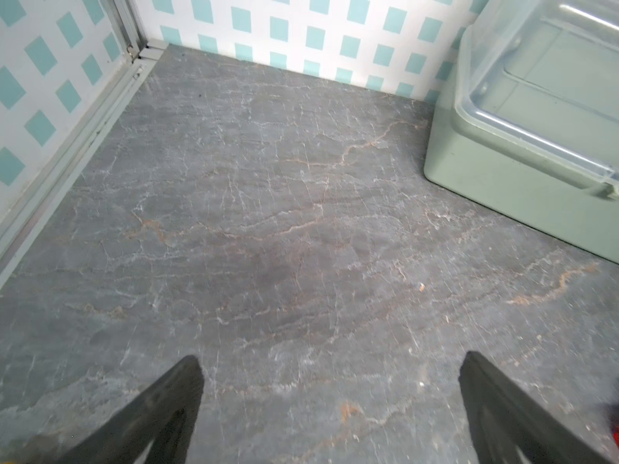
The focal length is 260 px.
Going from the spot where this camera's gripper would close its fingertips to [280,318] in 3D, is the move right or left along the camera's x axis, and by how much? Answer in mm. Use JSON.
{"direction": "left", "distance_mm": 33}

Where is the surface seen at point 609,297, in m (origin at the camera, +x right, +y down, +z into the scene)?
(0.389, 0.080, 0.308)

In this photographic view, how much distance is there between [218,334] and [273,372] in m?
0.057

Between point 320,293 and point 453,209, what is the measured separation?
0.713ft

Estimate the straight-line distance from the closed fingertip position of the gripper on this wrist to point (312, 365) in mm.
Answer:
150

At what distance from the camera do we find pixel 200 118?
1.148 ft

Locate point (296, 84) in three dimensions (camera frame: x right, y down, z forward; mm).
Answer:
(-18, -223, 415)

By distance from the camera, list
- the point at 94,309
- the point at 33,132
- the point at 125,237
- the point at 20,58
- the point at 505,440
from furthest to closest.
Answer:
the point at 33,132
the point at 20,58
the point at 125,237
the point at 94,309
the point at 505,440

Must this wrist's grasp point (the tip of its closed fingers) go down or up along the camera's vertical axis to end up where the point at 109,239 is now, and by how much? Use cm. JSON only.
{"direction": "up", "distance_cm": 4.2}

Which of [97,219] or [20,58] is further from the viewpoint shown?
[20,58]

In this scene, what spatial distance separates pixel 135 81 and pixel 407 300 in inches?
17.17

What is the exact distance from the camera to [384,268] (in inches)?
11.23

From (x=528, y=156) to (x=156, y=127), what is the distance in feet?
1.406

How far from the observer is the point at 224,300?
0.249 metres

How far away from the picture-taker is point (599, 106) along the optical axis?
21.9 centimetres

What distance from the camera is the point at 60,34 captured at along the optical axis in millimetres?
337

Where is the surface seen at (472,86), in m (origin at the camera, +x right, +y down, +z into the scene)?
(0.170, -0.141, 0.254)

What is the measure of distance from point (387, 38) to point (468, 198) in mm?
276

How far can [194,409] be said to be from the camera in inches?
3.85

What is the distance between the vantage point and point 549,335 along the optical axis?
274 mm

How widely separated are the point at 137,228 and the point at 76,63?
0.869ft

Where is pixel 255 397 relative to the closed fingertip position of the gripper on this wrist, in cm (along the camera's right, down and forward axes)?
(-5.0, 7.8, 12.2)

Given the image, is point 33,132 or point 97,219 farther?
point 33,132

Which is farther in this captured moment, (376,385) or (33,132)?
(33,132)

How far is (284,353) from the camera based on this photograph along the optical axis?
235mm

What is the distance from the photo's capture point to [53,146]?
1.153ft

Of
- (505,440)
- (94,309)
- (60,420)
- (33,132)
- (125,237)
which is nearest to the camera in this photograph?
(505,440)
